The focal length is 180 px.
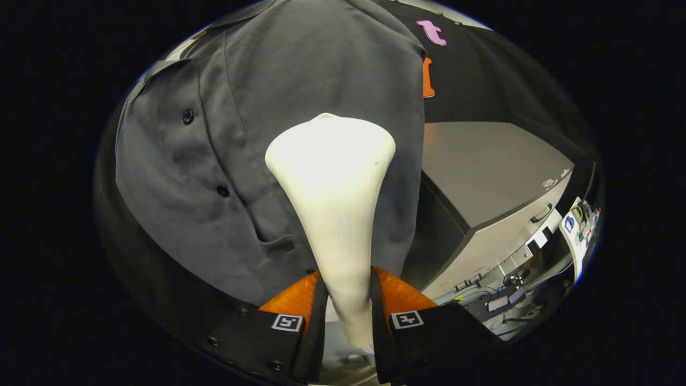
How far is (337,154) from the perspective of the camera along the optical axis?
0.112m

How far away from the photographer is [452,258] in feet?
0.642

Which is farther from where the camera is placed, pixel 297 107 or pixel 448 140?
pixel 448 140

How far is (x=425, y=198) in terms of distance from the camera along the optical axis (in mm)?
216

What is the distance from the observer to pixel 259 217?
0.179 meters

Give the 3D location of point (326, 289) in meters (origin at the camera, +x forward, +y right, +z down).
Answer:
(0.110, -0.015, 0.073)

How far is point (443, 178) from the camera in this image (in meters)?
0.198

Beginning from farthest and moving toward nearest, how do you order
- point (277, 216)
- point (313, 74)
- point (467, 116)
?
point (467, 116), point (277, 216), point (313, 74)

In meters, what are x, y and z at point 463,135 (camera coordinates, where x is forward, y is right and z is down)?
(0.306, 0.259, -0.167)

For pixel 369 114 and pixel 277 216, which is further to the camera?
pixel 277 216

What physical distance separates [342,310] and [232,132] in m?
0.199

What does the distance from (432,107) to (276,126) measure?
101.2 centimetres

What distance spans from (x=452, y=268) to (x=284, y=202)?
0.296m

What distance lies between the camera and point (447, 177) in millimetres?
200

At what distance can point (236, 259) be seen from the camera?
0.692ft

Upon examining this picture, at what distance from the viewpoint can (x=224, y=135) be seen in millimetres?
120

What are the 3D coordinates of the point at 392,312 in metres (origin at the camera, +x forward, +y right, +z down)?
(0.074, 0.024, 0.070)

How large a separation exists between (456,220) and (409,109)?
0.133 m

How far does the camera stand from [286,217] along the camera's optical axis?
0.186 meters

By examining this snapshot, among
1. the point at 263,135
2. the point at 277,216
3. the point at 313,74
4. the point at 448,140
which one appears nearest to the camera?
the point at 313,74

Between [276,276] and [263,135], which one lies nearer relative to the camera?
[263,135]

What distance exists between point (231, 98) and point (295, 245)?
0.204 m

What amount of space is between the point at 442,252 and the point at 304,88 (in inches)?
10.60
